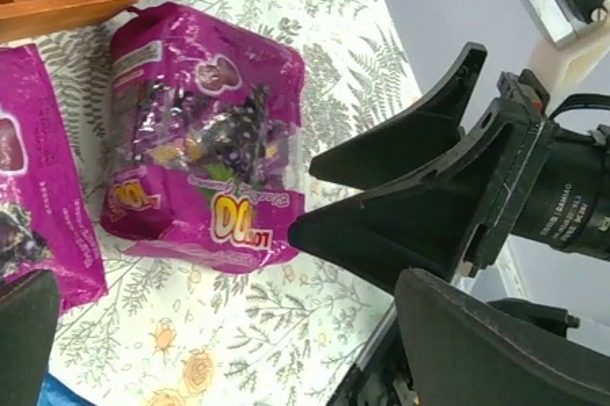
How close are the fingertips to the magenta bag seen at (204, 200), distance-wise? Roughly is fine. 19 cm
